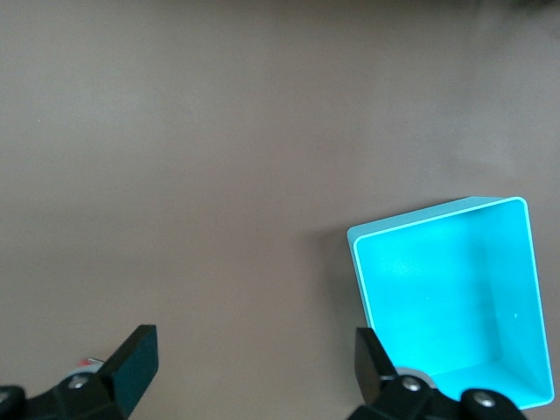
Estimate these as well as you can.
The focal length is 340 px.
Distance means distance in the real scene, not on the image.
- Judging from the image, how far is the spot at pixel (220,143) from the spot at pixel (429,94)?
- 33.8 centimeters.
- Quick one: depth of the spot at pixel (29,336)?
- 58.3 centimeters.
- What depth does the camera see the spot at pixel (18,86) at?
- 52.0 centimeters.
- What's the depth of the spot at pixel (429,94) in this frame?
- 52.9 centimeters.
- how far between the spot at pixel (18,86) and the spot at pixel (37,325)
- 39.7 centimeters.
